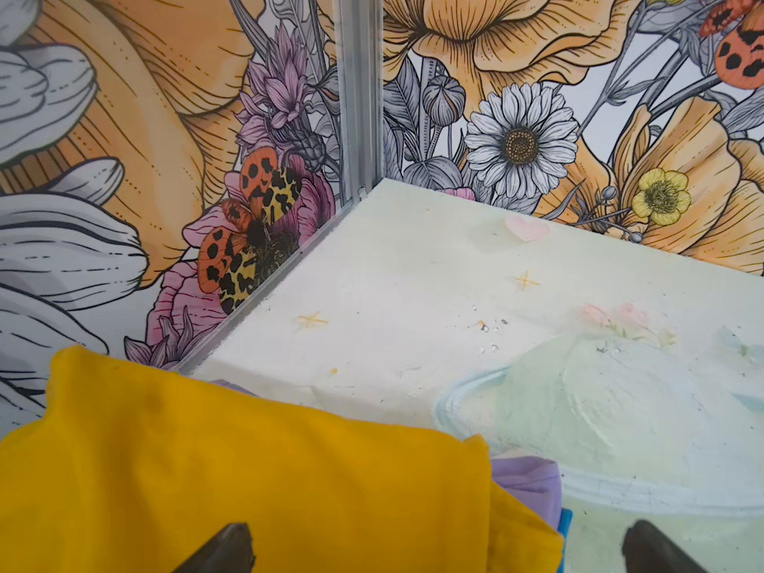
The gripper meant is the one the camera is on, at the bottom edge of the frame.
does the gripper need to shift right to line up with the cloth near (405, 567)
No.
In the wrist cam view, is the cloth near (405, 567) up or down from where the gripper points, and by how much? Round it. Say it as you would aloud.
Four centimetres down.
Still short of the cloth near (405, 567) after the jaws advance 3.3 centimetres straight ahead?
No.
